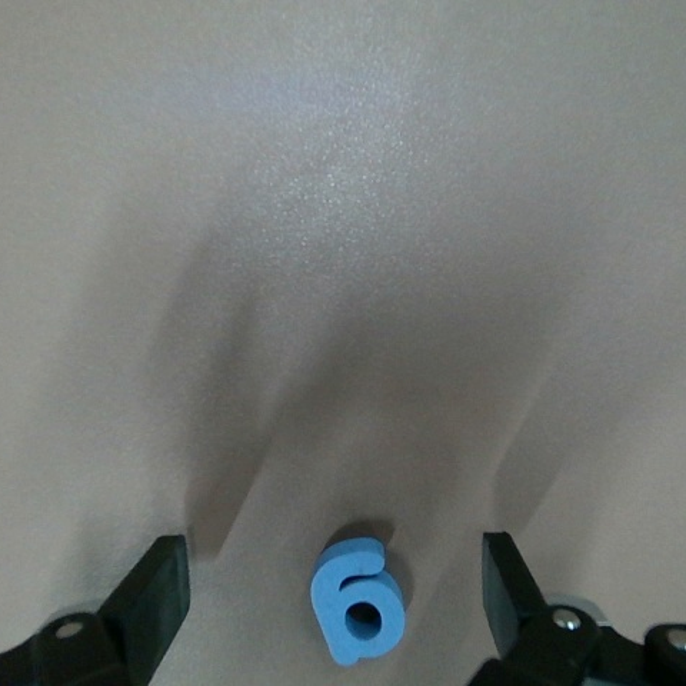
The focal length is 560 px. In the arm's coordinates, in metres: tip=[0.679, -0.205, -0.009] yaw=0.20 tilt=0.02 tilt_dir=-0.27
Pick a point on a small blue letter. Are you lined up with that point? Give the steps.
Small blue letter: pixel (358, 600)
Going straight down, the gripper lands at: (335, 546)
Error right in the image ~ 0.006 m
Error up in the image ~ -0.007 m
Image right, in the arm's axes = (cos(yaw), sin(yaw)) = (cos(0.20), sin(0.20)) = (0.980, 0.199)
Image up, in the arm's axes = (-sin(yaw), cos(yaw)) = (-0.199, 0.980)
Move = error right * image right + error up * image up = 0.006 * (0.980, 0.199) + (-0.007) * (-0.199, 0.980) = (0.007, -0.006) m
Goal = tip + move = (0.679, -0.205) + (0.007, -0.006) = (0.686, -0.211) m
Distance to move = sqrt(0.007**2 + (-0.006)**2) = 0.009 m
Lined up (within 0.02 m)? 0.009 < 0.02, so yes
